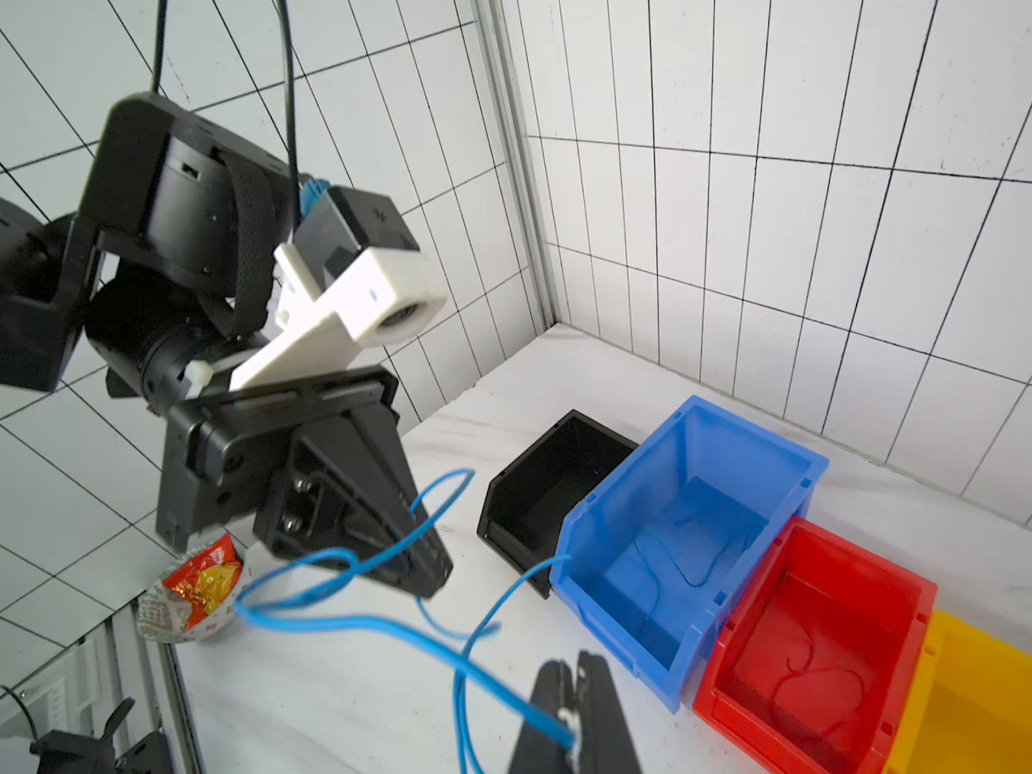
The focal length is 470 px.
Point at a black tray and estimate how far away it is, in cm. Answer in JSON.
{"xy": [560, 467], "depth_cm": 60.6}
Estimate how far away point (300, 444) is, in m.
0.186
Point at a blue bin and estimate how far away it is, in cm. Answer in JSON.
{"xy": [676, 526], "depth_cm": 53.9}
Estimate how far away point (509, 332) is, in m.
0.888
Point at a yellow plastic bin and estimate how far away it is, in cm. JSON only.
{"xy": [1019, 752], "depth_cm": 35.3}
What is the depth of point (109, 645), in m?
0.563
